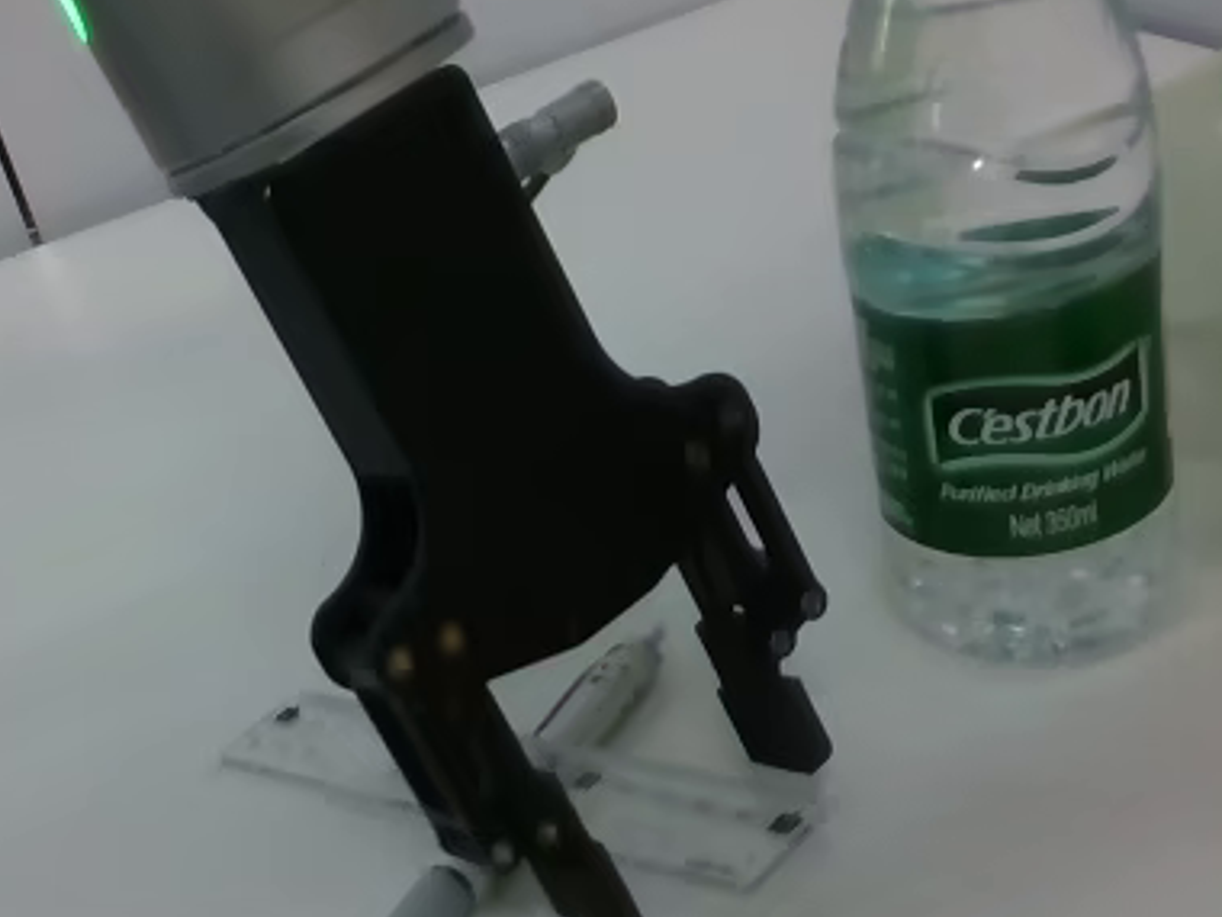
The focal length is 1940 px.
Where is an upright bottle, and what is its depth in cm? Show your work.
Position in the image: (1004, 265)
Endpoints: (842, 262), (1160, 243)
Size in the image = √((1160 - 842)² + (262 - 243)²) = 319 px
Real size ≈ 5.7 cm
Depth = focal length · real size / size in the image = 1940 · 5.7 / 319 = 34.7 cm
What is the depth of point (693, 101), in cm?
78.1
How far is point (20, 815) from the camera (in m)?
0.454
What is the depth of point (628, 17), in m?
0.877
